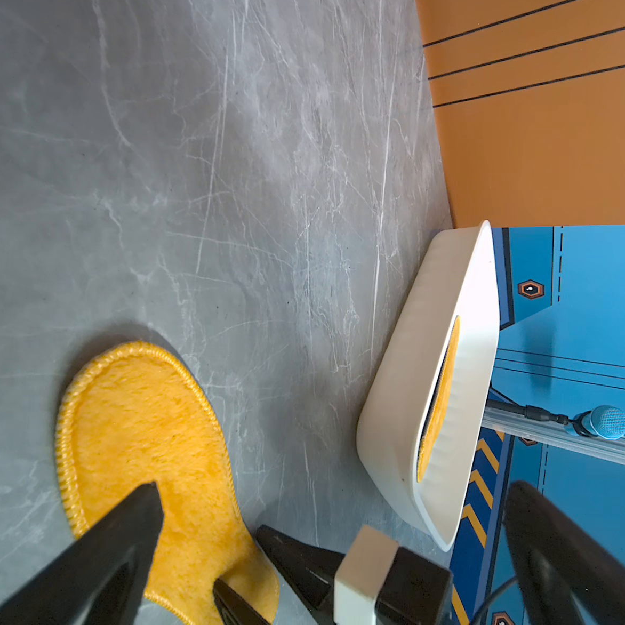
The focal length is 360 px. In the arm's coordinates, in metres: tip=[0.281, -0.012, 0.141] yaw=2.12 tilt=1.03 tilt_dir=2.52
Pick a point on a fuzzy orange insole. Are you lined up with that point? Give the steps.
Fuzzy orange insole: at (139, 430)
Where the gripper would land if it went straight down: (107, 401)
Error right in the picture ≈ 0.014 m
Error up in the picture ≈ -0.018 m
Picture right, in the arm's axes = (cos(yaw), sin(yaw)) = (cos(2.12), sin(2.12)) = (-0.522, 0.853)
Picture up, in the arm's axes = (-sin(yaw), cos(yaw)) = (-0.853, -0.522)
Move = error right × picture right + error up × picture up = 0.014 × (-0.522, 0.853) + (-0.018) × (-0.853, -0.522) = (0.008, 0.021) m
Goal = tip + move = (0.281, -0.012) + (0.008, 0.021) = (0.289, 0.009) m
Length of the move = √(0.008² + 0.021²) = 0.022 m
Lined up (within 0.02 m)? 0.022 ≥ 0.02, so no
